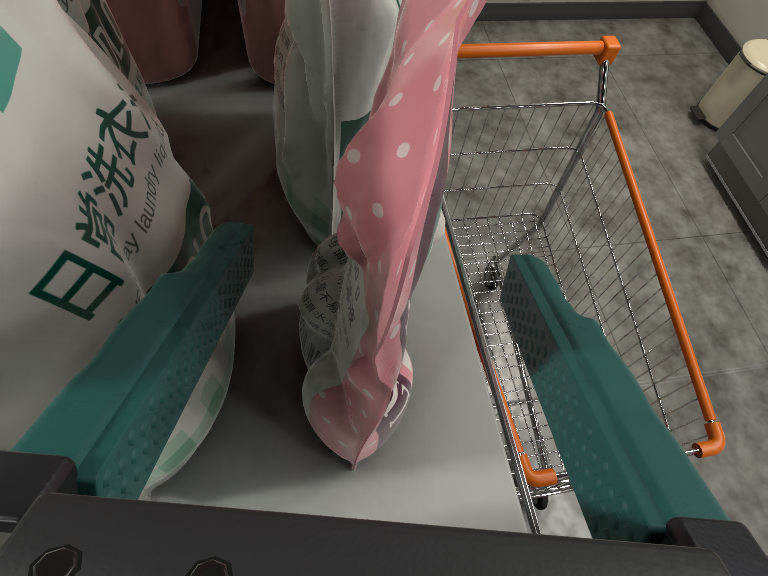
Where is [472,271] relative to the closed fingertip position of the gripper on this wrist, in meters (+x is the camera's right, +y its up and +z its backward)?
(0.353, 0.057, -1.903)

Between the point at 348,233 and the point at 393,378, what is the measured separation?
0.047 meters

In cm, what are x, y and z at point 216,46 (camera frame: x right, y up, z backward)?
(-13.4, 19.3, -41.5)

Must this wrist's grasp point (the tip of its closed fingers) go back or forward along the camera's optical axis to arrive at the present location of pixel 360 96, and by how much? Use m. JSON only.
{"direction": "forward", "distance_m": 0.046}

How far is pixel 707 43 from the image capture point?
3.003m

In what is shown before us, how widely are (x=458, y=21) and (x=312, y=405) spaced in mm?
170

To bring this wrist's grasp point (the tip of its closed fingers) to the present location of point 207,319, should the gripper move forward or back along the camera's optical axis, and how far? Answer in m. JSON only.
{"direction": "back", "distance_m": 0.049}

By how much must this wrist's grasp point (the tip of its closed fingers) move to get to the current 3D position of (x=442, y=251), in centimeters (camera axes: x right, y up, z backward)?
(3.9, 1.6, -17.2)

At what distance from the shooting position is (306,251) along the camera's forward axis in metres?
0.329

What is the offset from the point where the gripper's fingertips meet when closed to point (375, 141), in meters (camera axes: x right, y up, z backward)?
(-0.001, 0.028, 0.039)

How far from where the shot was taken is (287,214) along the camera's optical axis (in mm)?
342

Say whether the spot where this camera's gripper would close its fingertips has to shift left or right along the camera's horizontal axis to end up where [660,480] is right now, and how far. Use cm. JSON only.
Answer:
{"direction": "right", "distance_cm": 4.6}

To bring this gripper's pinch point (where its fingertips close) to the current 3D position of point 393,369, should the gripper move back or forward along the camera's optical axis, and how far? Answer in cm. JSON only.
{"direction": "back", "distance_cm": 4.6}

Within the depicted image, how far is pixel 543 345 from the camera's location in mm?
129

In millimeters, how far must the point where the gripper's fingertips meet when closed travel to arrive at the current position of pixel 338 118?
85

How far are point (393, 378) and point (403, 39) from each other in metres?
0.103

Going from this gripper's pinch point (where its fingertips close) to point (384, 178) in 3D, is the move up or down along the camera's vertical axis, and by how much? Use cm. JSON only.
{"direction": "up", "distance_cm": 1.8}

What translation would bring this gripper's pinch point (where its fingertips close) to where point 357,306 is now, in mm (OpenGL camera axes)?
(-7, -14, 3)

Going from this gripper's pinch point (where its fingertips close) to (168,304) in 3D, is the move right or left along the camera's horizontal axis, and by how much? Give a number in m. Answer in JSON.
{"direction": "left", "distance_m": 0.046}

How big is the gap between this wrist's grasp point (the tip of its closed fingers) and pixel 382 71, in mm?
91
